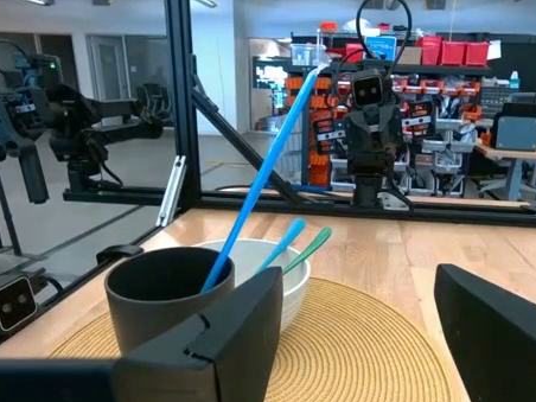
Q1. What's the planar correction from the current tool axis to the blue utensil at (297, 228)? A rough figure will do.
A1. left 0.04 metres; down 0.11 metres

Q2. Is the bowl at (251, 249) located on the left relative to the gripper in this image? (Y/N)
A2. Y

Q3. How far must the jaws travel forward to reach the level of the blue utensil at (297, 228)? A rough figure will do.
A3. approximately 0.30 metres

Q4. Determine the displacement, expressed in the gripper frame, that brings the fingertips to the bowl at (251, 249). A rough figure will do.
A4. left 0.09 metres; down 0.14 metres; forward 0.30 metres

